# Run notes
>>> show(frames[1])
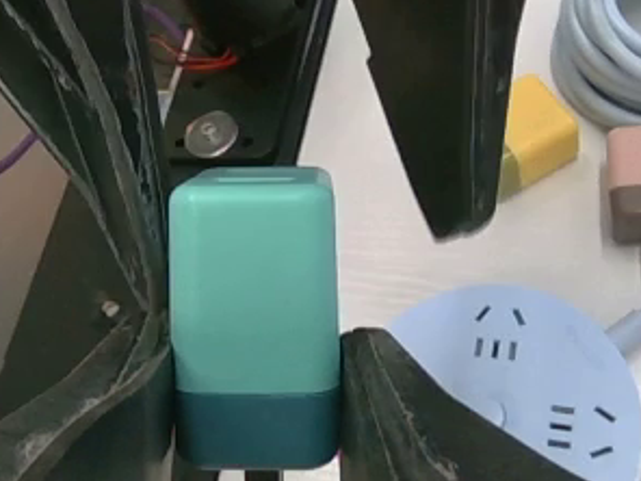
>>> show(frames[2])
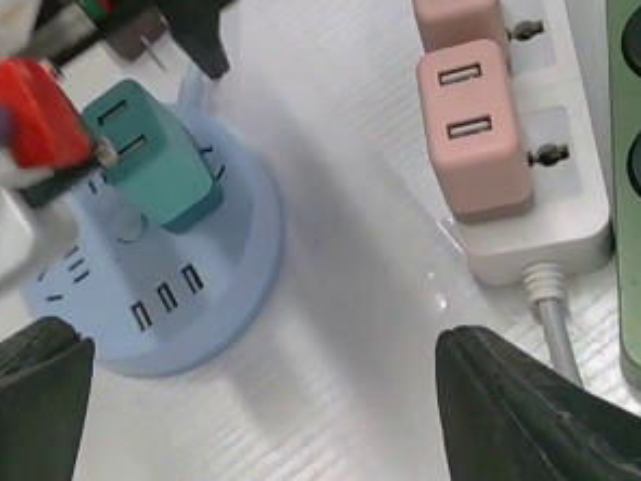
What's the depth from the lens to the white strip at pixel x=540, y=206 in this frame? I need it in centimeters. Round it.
27

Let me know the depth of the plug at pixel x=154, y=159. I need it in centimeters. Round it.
28

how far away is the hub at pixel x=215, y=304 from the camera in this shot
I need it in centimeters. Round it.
30

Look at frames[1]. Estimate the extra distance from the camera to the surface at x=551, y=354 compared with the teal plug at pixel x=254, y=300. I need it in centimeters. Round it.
19

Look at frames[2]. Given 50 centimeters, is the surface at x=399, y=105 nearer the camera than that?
Yes.

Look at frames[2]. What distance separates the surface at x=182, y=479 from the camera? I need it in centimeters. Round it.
31

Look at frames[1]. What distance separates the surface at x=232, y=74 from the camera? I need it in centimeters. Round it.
46

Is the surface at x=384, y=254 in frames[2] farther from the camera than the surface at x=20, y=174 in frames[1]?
No.

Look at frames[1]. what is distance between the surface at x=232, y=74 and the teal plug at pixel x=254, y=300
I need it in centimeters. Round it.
35

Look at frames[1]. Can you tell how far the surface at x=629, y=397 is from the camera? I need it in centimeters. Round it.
30

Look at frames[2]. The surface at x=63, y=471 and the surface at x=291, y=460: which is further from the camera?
surface at x=291, y=460

